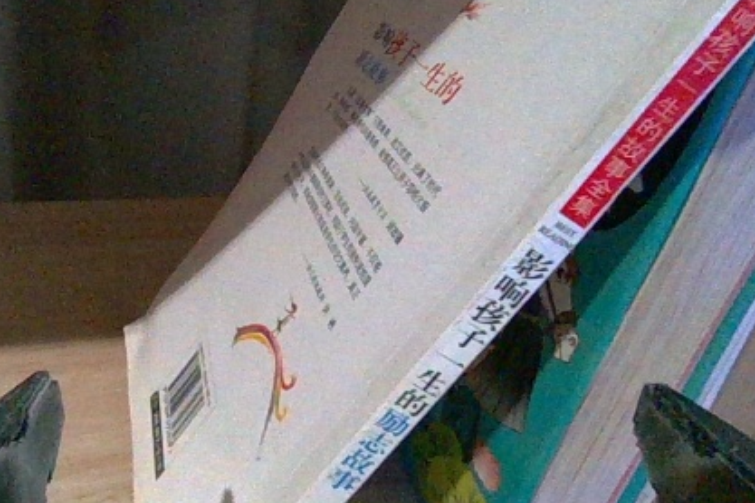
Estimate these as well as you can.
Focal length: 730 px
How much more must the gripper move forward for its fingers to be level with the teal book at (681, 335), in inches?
Something like 2 in.
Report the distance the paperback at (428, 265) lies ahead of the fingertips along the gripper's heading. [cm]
5 cm or so.
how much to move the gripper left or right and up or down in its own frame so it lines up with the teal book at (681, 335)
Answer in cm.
The alignment correction needed for the teal book at (681, 335) in the gripper frame is 9 cm to the right and 3 cm down.
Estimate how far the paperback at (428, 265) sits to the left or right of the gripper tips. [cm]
2 cm to the right or so.
